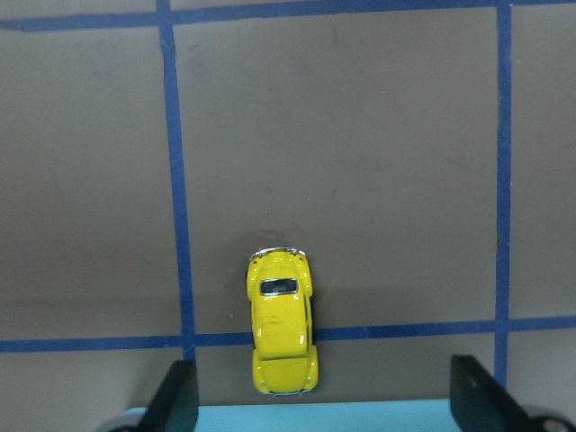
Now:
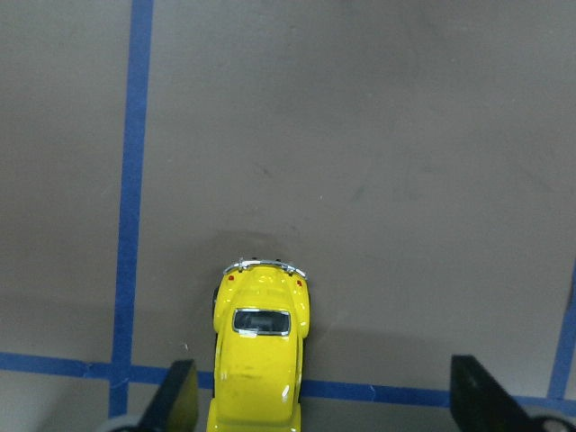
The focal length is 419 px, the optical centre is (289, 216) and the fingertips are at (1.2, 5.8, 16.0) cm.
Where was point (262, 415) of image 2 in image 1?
[287, 348]
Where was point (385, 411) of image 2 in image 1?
[378, 344]
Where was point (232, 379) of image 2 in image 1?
[264, 326]
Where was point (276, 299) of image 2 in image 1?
[286, 271]
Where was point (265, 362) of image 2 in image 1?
[284, 311]
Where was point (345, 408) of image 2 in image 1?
[349, 345]
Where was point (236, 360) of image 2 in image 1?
[265, 313]
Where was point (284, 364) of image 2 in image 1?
[297, 312]
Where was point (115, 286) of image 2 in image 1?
[178, 281]
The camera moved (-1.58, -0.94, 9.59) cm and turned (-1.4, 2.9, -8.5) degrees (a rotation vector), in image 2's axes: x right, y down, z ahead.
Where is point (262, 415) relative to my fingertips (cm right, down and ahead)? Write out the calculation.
In image 1: (287, 348)
Lens distortion: small
Corrected for the turn = (287, 348) rotated by (1.4, -2.9, 8.5) degrees = (247, 334)
Shift in y = 334 - 415 = -81 px
Pixels from centre = 334 - 216 = 118 px
Depth = (focal length × move down - pixels from centre × move ahead) / shift = (419 × (-0.94) - 118 × 9.59) / (-81) = (-393.86 - 1131.62) / (-81) = -1525.48 / (-81) = 18.8 cm
Right of the camera = (x - centre x) × depth / focal length = (262 - 289) × 18.8 / 419 = -1.2 cm
Down from the camera = (y - centre y) × depth / focal length = (415 - 216) × 18.8 / 419 = 8.9 cm
Offset = (right, down, depth) - fingertips = (-1.2, 8.9, 18.8) - (1.2, 5.8, 16.0) = (-2.4, 3.1, 2.8) cm
Between the fingers? no
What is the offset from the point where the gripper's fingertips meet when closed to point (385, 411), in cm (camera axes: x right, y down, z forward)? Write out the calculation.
In image 1: (378, 344)
Lens distortion: small
Corrected for the turn = (378, 344) rotated by (1.4, -2.9, 8.5) degrees = (337, 342)
Shift in y = 342 - 411 = -69 px
Pixels from centre = 342 - 216 = 126 px
Depth = (focal length × move down - pixels from centre × move ahead) / shift = (419 × (-0.94) - 126 × 9.59) / (-69) = (-393.86 - 1208.34) / (-69) = -1602.2 / (-69) = 23.2 cm
Right of the camera = (x - centre x) × depth / focal length = (385 - 289) × 23.2 / 419 = 5.3 cm
Down from the camera = (y - centre y) × depth / focal length = (411 - 216) × 23.2 / 419 = 10.8 cm
Offset = (right, down, depth) - fingertips = (5.3, 10.8, 23.2) - (1.2, 5.8, 16.0) = (4.1, 5.0, 7.2) cm
Between the fingers? no
